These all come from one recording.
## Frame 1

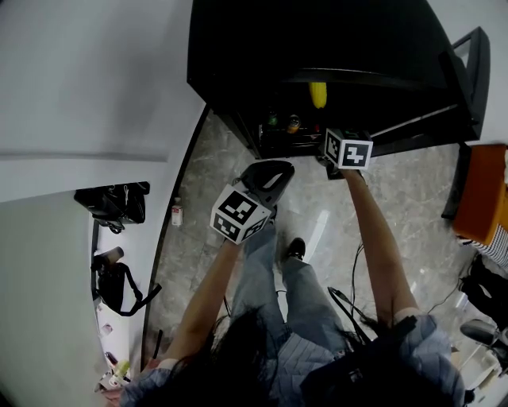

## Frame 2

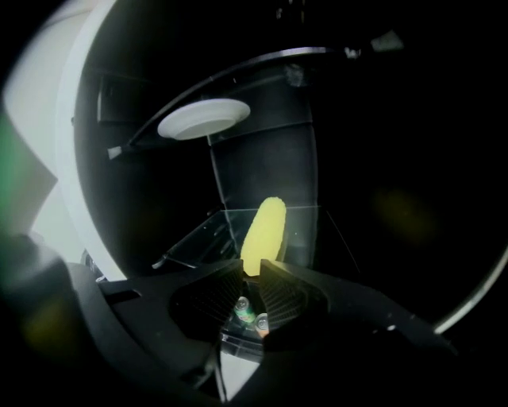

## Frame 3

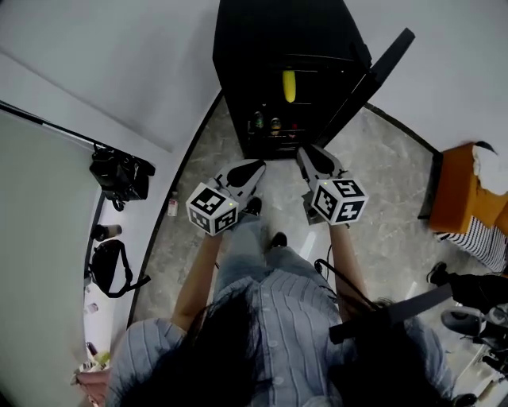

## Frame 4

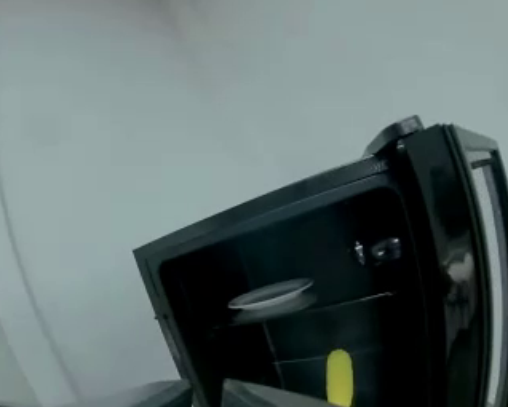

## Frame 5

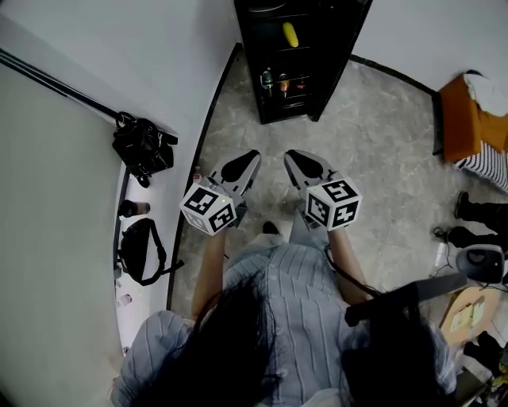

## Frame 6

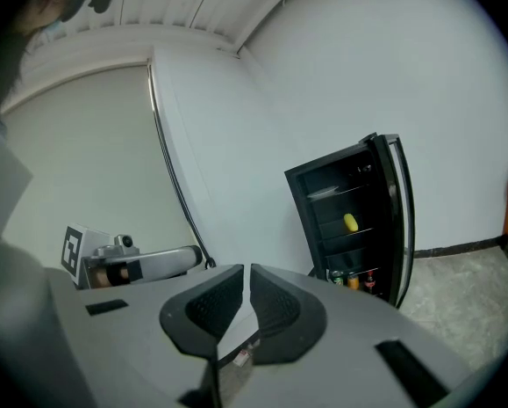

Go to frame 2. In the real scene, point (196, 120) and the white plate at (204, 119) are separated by 13 mm, point to point.
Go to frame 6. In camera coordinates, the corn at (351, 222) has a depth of 585 mm.
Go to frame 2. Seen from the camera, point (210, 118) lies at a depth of 161 mm.
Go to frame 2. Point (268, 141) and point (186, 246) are 318 mm apart.
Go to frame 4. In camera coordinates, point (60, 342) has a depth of 448 mm.
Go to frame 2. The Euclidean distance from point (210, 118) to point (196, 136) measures 80 mm.
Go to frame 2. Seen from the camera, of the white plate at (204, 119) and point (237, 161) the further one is point (237, 161).
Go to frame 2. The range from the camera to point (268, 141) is 285 mm.
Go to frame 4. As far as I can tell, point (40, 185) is 566 mm from the camera.
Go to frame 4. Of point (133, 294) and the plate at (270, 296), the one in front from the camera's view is the plate at (270, 296).
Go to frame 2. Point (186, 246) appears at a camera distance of 239 mm.
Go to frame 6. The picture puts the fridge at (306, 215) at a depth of 550 mm.
